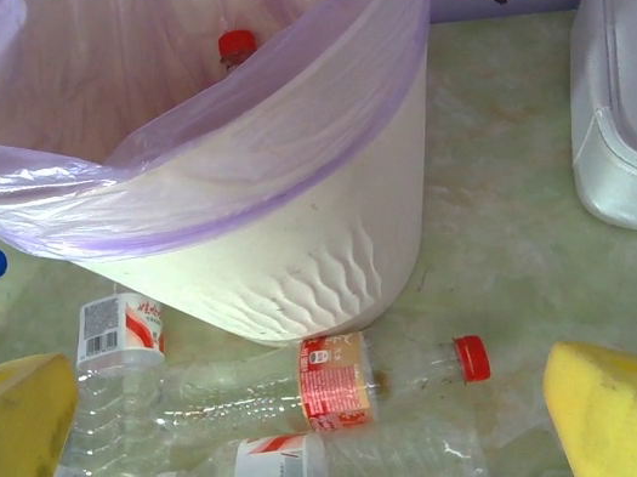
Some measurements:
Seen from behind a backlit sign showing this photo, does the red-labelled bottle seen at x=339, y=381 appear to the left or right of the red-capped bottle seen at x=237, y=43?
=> left
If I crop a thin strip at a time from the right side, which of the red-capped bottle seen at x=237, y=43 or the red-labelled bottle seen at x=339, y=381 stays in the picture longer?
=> the red-capped bottle
